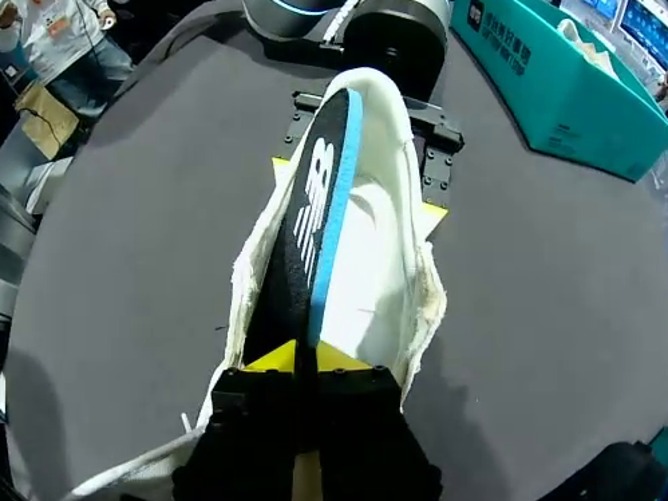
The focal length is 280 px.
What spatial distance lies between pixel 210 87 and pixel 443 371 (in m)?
0.40

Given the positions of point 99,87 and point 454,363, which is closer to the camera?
point 454,363

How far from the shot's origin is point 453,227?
0.730ft

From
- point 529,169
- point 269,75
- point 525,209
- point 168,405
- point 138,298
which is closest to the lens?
point 168,405

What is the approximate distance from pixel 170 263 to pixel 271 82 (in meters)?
0.25

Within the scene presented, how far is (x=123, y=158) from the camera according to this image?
25.7 centimetres

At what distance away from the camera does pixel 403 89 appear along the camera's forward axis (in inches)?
6.98

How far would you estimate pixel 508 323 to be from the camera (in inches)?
7.44

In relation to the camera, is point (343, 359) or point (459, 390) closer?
point (343, 359)

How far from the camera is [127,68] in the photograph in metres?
0.83

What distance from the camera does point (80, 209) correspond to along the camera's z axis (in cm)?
22.9

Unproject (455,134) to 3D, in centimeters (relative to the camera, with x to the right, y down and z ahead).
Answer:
(9.0, -8.2, 17.9)

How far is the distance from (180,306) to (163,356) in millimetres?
43

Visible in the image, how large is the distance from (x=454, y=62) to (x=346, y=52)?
0.30m

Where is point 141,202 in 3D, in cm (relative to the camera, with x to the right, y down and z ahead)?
(-19.0, -4.6, 23.1)

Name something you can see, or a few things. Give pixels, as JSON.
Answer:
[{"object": "insole", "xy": [307, 212]}, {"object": "shoe", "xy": [387, 279]}, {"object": "teal box", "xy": [541, 79]}]

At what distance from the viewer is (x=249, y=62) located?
0.33 metres

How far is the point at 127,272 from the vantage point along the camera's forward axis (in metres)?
0.20
